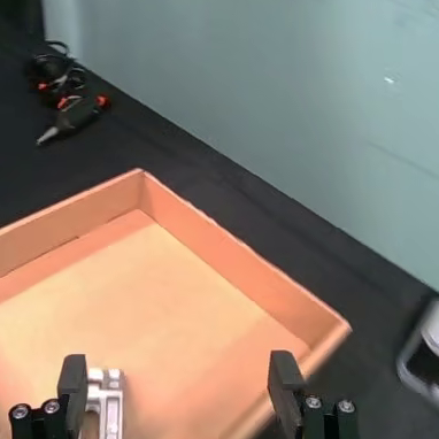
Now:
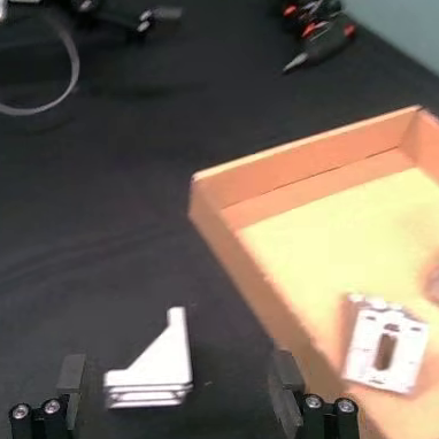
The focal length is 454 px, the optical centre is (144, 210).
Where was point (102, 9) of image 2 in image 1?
out of view
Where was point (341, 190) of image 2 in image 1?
[81, 258]
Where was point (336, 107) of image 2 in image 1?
[86, 174]
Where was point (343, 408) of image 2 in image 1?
on the gripper
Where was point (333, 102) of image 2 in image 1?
[84, 170]
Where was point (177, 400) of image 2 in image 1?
out of view
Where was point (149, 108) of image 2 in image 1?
out of view
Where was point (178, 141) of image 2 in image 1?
out of view
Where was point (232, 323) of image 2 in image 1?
out of view
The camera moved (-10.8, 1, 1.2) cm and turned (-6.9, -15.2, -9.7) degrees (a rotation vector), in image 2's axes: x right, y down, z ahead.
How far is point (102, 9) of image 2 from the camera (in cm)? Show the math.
Match in image 1: out of view, so can't triangulate
Estimated depth ~ 31.6 cm
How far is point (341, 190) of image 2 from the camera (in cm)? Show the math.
Match in image 1: (81, 258)
Lens distortion: small
Corrected for the turn = (81, 258) rotated by (6.9, 15.2, 9.7) degrees = (199, 202)
Shift in x = 199 - 341 = -142 px
Pixels from centre = 199 - 144 = 55 px
Depth = (focal length * move right - pixels from centre * move ahead) / shift = (454 * (-10.8) - 55 * 1.2) / (-142) = (-4903.2 - 66) / (-142) = -4969.2 / (-142) = 35.0 cm
